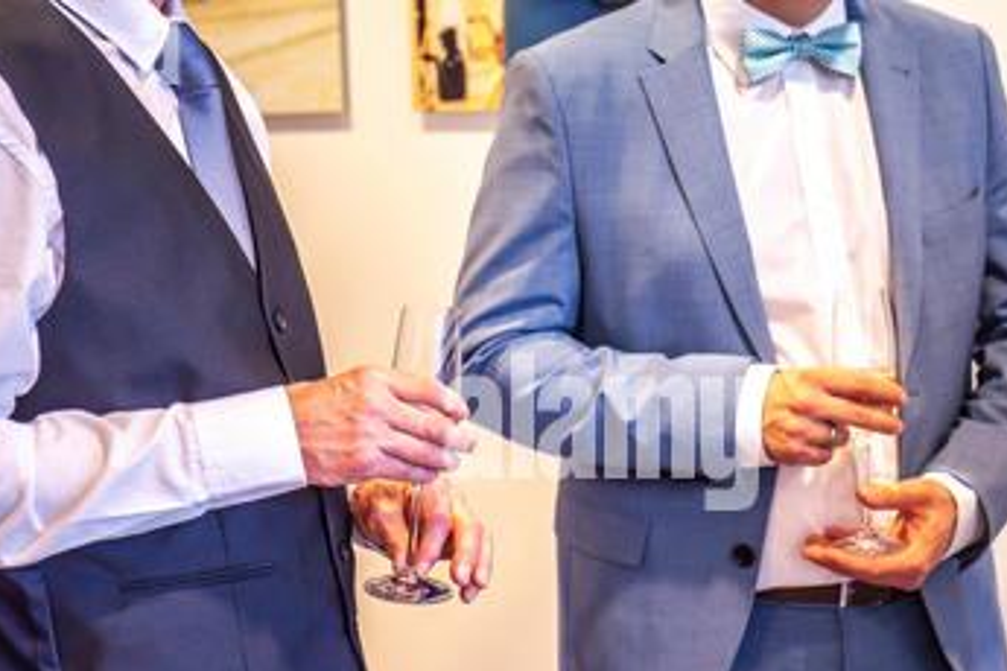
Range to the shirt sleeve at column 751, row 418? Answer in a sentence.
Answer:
I'd say 1.71 metres.
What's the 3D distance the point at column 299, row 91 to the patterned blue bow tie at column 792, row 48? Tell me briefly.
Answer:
Somewhere around 0.81 metres.
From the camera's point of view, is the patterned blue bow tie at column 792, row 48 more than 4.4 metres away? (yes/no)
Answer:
No.
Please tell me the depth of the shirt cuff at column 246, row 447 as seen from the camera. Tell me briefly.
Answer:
1.46 metres or so.
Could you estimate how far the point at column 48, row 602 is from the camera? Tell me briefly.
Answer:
Roughly 1.47 metres from the viewpoint.
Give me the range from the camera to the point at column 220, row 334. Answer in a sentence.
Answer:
Its depth is about 1.51 metres.
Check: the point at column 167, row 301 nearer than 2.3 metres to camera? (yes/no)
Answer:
Yes.
